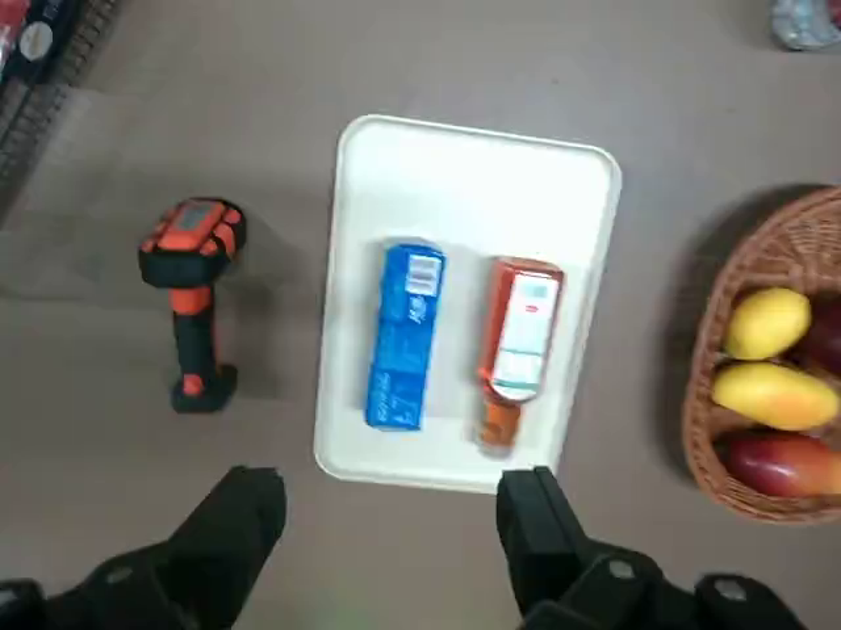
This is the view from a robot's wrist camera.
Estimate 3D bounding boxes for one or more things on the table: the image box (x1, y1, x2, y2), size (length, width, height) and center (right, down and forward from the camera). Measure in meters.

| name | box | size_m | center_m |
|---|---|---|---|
| orange black barcode scanner | [138, 198, 247, 412] | [0.186, 0.063, 0.101] | [-0.193, -0.009, 0.462] |

